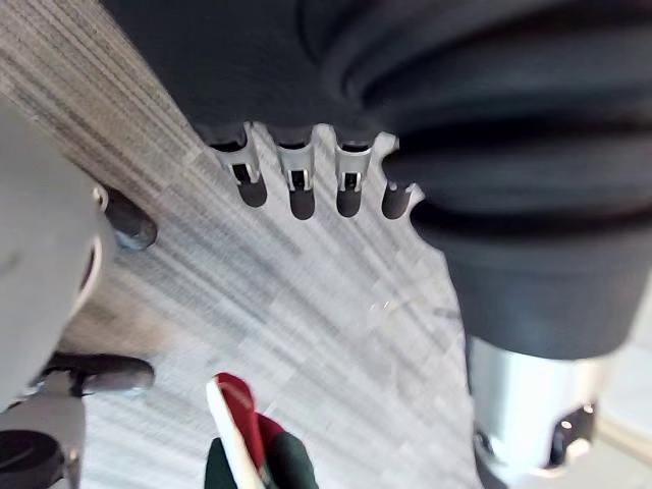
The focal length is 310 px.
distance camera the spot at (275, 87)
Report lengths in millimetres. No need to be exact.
77 mm.
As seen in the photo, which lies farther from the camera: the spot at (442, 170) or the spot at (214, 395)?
The spot at (214, 395).
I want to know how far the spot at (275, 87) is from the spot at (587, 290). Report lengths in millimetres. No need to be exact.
87 mm.
